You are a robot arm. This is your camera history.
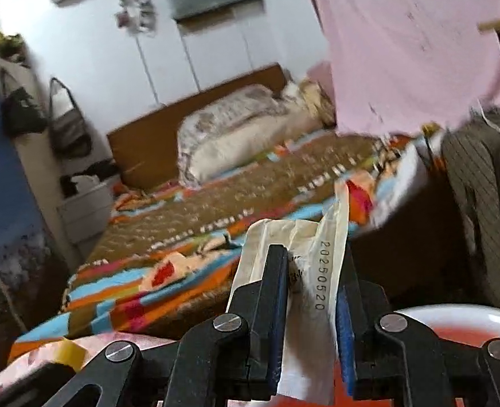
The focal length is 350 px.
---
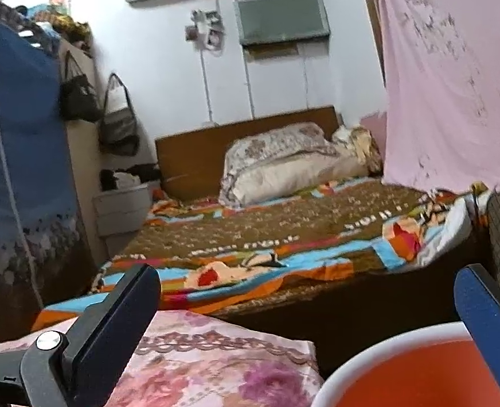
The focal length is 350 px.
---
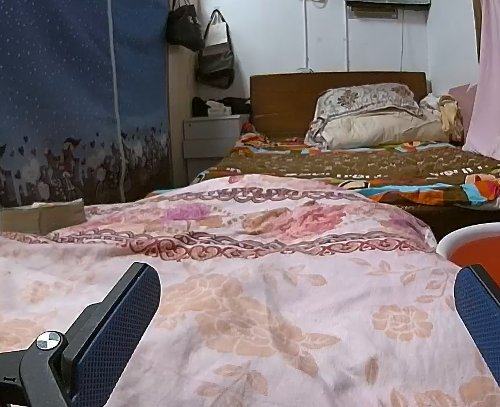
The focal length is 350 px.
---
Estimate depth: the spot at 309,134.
Approx. 241 cm
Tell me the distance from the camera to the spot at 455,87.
Approx. 202 cm
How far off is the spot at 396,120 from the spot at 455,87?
Approx. 53 cm
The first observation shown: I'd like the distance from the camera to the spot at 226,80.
Approx. 251 cm
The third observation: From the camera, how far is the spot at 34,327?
Approx. 20 cm
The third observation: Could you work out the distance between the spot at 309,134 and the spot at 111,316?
Approx. 242 cm
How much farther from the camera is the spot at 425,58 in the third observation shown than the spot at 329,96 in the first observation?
37 cm
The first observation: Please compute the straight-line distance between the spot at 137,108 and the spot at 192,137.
Approx. 65 cm
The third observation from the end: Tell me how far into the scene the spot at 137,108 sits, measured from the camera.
Approx. 252 cm
